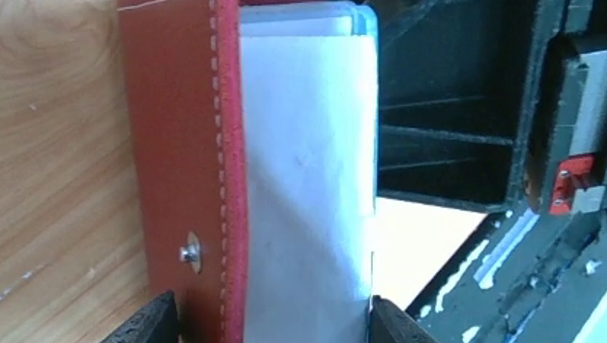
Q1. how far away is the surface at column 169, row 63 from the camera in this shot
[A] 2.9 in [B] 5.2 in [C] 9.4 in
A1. [B] 5.2 in

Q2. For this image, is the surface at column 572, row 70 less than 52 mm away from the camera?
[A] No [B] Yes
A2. [A] No

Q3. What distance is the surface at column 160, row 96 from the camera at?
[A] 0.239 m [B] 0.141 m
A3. [B] 0.141 m

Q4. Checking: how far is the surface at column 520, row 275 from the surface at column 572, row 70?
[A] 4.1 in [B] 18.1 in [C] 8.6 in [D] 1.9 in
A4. [C] 8.6 in

